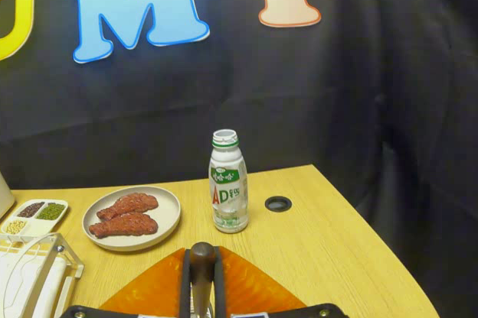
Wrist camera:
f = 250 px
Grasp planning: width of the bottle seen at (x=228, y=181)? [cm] Best guess: 5.9 cm.
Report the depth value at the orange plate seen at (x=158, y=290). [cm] Its depth is about 8.8 cm.
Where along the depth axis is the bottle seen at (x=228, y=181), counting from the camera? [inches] Roughly 15.1 in from the viewpoint.
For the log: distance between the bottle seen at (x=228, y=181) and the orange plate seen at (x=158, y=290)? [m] About 0.300 m.
